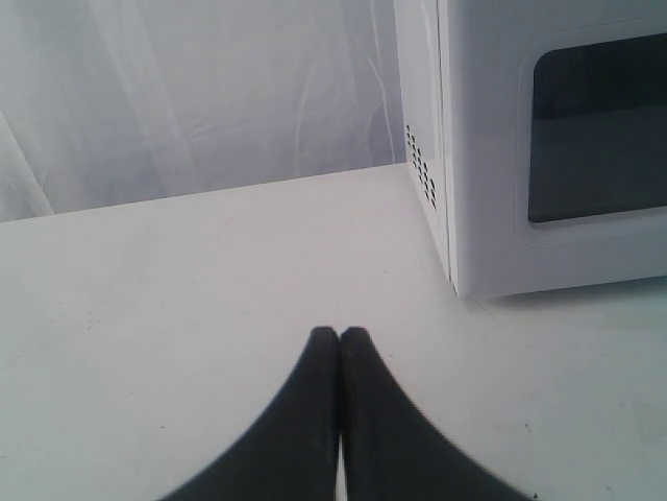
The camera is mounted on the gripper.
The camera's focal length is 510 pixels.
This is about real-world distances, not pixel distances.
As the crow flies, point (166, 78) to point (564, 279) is 476 mm.
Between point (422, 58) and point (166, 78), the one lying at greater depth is point (166, 78).
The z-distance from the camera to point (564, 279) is 349 mm.
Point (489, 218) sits 313 mm from the camera.
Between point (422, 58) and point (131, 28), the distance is 386 mm.
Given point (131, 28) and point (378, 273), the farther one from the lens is point (131, 28).
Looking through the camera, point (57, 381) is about 409 mm away.
